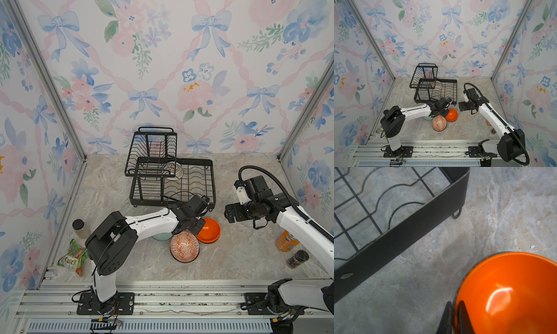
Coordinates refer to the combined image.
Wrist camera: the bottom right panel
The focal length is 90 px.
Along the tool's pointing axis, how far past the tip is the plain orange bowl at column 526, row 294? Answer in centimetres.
about 1.3 centimetres

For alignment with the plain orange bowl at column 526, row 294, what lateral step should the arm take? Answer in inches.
3.2 inches right

